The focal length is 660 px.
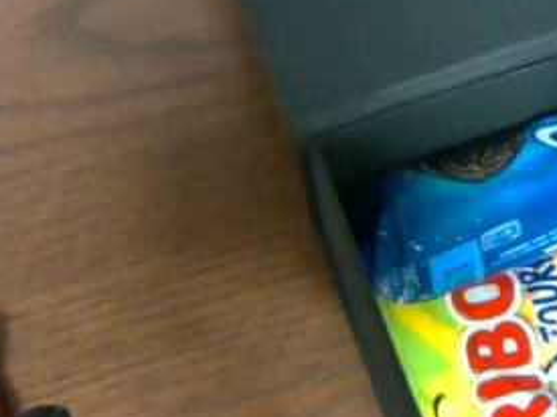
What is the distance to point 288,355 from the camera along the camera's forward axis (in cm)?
24.1

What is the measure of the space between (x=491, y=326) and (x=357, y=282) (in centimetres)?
6.9

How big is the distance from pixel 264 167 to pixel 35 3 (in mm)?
127

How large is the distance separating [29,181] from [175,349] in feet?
0.296

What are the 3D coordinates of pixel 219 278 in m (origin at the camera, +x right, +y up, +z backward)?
(-0.021, -0.026, -0.253)

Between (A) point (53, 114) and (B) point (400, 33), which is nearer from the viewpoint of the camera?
(B) point (400, 33)

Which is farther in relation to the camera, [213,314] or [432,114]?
[213,314]

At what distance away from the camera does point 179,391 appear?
0.793ft

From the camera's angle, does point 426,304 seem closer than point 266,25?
No

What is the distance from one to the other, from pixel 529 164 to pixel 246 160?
0.114 meters

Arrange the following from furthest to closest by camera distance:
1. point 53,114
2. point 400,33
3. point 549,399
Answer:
point 53,114 → point 549,399 → point 400,33

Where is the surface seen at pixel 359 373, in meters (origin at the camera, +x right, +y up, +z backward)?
(0.030, -0.060, -0.236)

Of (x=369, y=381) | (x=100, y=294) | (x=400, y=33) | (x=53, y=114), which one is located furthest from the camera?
(x=53, y=114)

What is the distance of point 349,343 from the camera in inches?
9.44

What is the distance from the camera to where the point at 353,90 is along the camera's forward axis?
0.181m

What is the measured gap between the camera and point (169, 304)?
25.2 cm

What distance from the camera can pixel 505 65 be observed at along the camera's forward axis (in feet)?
0.587

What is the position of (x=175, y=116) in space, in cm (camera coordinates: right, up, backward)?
(-4.0, 3.7, -27.6)

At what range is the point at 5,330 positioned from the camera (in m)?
0.257

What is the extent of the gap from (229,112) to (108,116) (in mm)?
49

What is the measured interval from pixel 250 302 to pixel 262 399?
0.116ft

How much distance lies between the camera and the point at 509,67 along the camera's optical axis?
0.179m

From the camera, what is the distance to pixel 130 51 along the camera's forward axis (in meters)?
0.288
